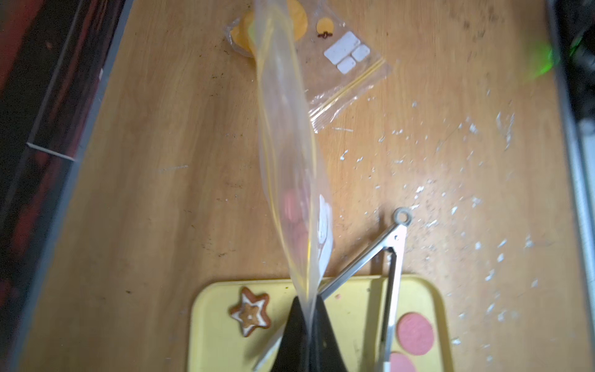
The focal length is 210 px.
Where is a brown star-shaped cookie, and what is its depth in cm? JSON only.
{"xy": [249, 313], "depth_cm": 25.7}
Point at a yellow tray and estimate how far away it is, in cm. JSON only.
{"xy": [220, 350], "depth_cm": 25.4}
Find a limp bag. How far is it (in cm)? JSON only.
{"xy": [341, 66], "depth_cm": 32.7}
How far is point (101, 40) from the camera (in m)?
0.358
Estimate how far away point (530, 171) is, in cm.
28.5
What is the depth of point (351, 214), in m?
0.283
